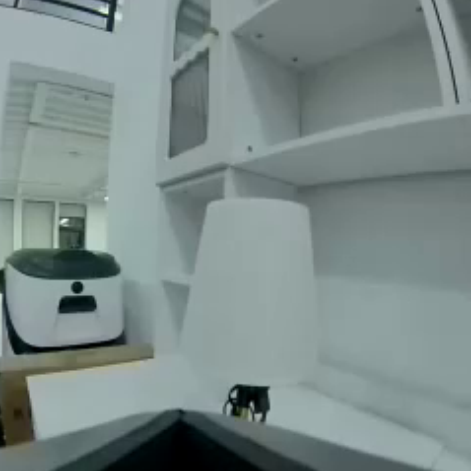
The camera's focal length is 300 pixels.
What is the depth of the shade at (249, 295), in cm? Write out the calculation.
Physical size ~ 16.9 cm
Opposite edges: (249, 200), (249, 383)
Size in the image = 383 - 200 = 183 px
Depth = focal length * physical size / size in the image = 300 * 16.9 / 183 = 27.7 cm
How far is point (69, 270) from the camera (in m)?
1.099
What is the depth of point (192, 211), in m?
0.838
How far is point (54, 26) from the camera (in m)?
1.543
